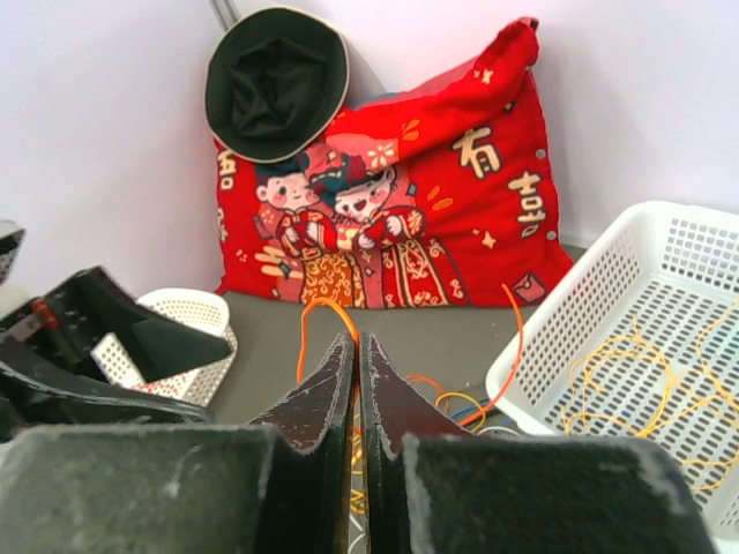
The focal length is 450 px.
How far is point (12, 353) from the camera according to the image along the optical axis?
0.749 feet

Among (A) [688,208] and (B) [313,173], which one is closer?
(A) [688,208]

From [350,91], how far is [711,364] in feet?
2.215

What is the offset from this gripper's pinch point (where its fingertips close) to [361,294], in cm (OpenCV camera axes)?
(-0.8, 0.3, 61.0)

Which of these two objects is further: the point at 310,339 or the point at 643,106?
the point at 310,339

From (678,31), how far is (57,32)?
806 mm

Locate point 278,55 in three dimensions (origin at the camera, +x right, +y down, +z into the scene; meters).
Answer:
(-0.157, -0.391, 0.781)

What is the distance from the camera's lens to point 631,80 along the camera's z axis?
0.558 m

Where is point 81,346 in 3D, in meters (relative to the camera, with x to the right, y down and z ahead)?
(-0.192, 0.044, 0.299)

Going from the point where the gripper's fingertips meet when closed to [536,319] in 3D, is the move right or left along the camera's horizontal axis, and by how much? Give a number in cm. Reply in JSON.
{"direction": "right", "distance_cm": 20.1}

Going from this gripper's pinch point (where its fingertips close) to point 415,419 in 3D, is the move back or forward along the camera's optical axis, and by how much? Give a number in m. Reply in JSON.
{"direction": "back", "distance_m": 0.071}

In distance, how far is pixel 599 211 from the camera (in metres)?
0.714

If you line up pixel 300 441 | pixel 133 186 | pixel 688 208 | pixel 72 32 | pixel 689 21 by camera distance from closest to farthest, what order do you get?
pixel 300 441, pixel 689 21, pixel 688 208, pixel 72 32, pixel 133 186

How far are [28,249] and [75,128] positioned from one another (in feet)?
0.651

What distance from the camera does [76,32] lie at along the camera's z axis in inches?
25.84

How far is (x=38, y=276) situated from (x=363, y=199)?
1.707 ft

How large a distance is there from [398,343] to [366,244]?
0.536 feet

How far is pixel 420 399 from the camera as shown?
9.0 cm

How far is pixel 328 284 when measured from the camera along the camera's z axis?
0.787 m

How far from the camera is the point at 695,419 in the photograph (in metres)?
0.489

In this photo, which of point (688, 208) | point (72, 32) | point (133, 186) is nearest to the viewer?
point (688, 208)

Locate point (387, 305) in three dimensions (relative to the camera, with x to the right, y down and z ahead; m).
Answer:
(0.030, 0.040, 0.743)

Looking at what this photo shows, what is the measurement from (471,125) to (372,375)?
0.543 m

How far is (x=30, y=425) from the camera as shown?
0.762ft

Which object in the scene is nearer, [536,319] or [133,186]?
[536,319]

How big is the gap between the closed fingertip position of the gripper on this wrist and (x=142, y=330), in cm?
25.0

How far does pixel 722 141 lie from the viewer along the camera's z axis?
0.551 meters
